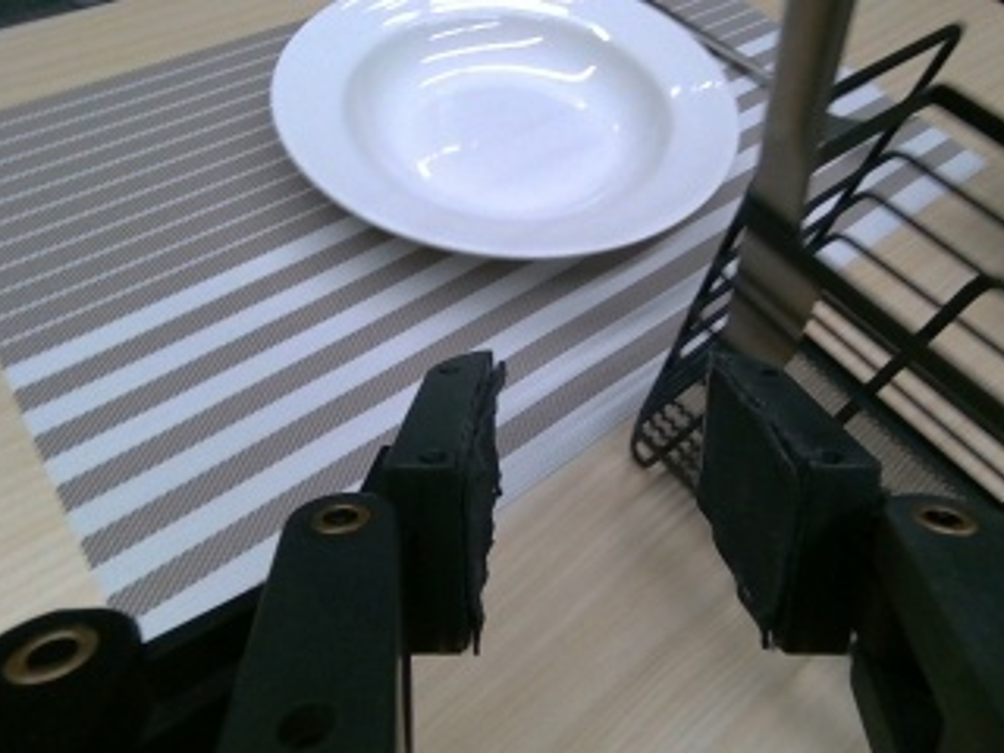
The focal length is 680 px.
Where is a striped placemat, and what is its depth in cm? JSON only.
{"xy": [221, 324], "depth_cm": 26.7}
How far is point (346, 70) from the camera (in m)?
0.319
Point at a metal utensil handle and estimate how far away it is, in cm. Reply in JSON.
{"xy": [773, 296], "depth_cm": 15.0}
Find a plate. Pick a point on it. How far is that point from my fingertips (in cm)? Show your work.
Where the fingertips would meet: pixel (604, 422), depth ≈ 11.4 cm
Plate: pixel (516, 127), depth ≈ 33.7 cm
Forward = object depth − fingertip depth = 33.7 − 11.4 = 22.3 cm
Right of the fingertips ≈ -2.4 cm
Down from the fingertips ≈ -13.1 cm
Total distance = √(forward² + right² + down²) = √(22.3² + (-2.4)² + (-13.1)²) = 26.0 cm
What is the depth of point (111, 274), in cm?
27.5
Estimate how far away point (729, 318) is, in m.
0.166
